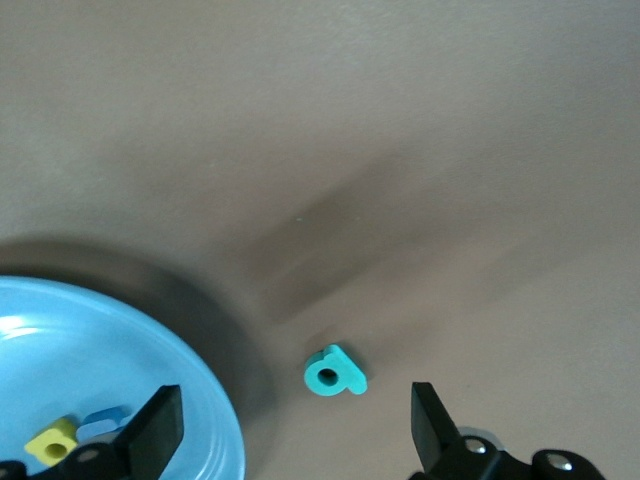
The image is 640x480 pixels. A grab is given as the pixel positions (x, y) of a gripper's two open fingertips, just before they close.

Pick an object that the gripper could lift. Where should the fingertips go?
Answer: [[304, 391], [362, 355]]

